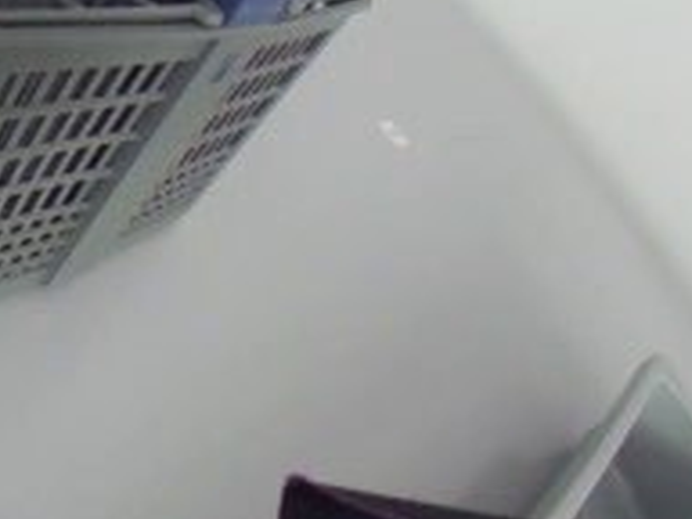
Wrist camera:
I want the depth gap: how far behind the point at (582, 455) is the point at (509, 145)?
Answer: 26.5 cm
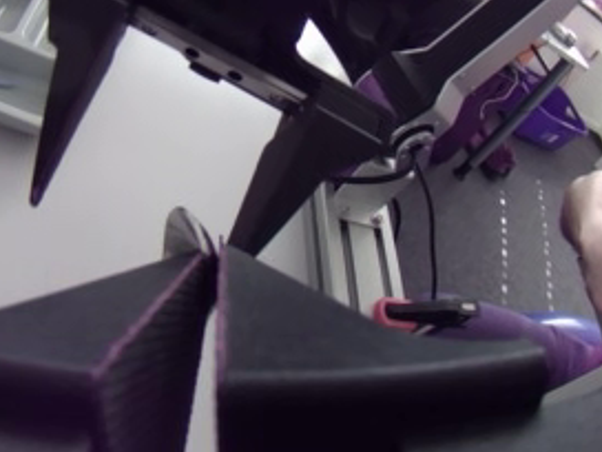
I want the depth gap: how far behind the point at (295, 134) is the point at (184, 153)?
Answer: 28.2 cm
